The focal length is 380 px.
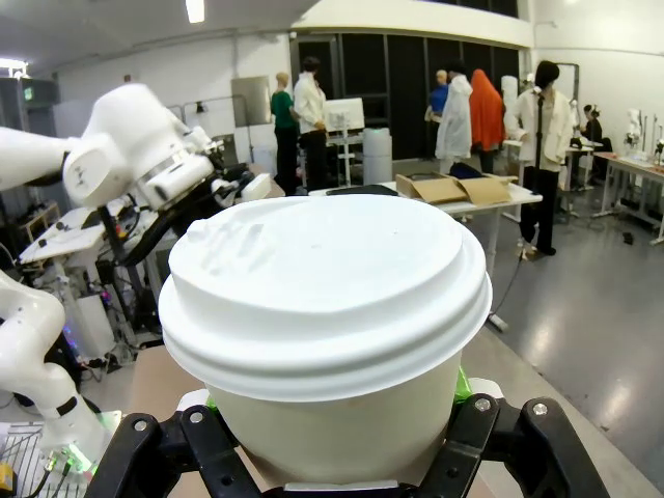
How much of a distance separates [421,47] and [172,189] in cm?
720.2

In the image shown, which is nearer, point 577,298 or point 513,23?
point 577,298

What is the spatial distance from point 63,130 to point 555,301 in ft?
22.261

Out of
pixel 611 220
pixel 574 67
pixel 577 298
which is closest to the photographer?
pixel 577 298

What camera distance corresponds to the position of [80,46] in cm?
365.5

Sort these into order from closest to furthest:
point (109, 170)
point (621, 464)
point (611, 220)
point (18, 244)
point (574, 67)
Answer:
point (109, 170) → point (621, 464) → point (18, 244) → point (611, 220) → point (574, 67)

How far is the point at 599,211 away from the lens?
4.143 metres

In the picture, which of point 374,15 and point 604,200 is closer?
point 604,200

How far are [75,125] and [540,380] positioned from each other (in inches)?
260.24

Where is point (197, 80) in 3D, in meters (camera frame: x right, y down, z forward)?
(-2.166, -2.858, 5.402)

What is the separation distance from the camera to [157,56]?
5.047m

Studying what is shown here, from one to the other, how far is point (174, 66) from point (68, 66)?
1.907 m

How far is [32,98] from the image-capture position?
4093 mm

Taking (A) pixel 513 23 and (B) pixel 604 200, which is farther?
(A) pixel 513 23

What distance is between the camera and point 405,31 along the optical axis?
5.863m

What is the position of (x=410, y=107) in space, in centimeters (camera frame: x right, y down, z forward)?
(146.9, -281.0, 662.7)

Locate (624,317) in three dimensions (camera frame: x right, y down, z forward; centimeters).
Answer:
(211.9, 43.9, 214.2)

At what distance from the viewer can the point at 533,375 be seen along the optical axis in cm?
180.7

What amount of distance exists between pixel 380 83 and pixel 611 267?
504.4 centimetres

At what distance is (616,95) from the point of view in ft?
14.777

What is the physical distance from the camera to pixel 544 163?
2.693 metres

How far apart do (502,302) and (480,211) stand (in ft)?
3.603

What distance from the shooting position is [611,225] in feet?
12.197
